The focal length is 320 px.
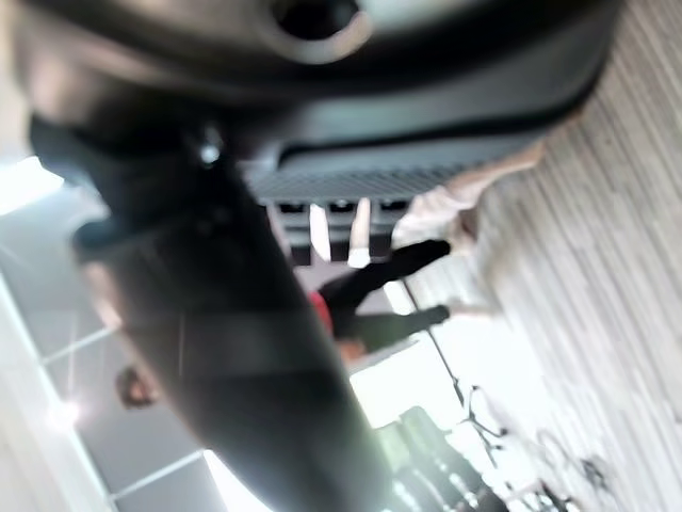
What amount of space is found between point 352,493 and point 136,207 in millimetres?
77

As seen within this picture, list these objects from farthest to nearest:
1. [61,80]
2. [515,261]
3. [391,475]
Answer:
[515,261] > [391,475] > [61,80]

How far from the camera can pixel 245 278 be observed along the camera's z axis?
6.4 cm

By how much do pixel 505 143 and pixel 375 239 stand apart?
0.358 feet

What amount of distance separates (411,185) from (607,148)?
1120mm

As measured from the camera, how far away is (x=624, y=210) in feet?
3.057

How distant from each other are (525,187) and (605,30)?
4.386ft

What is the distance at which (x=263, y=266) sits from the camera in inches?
2.62

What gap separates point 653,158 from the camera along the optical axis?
0.810 m

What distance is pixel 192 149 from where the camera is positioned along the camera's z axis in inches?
2.18

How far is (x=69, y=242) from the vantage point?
0.060m

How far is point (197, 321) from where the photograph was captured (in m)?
0.060

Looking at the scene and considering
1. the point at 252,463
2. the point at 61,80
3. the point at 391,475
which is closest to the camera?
the point at 61,80

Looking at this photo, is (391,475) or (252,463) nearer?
(252,463)

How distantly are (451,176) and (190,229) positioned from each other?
0.202 feet

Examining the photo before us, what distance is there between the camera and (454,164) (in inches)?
2.63

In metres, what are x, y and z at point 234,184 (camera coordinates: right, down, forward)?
(-0.020, -0.016, 0.062)

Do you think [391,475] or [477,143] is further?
[391,475]

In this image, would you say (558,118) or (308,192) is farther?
(308,192)

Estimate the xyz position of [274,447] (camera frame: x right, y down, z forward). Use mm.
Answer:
(-14, 38, 68)

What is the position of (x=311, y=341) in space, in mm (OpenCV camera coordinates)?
(-7, 17, 73)

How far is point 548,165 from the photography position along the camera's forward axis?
107.0 cm

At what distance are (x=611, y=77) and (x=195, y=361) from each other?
114.0 cm
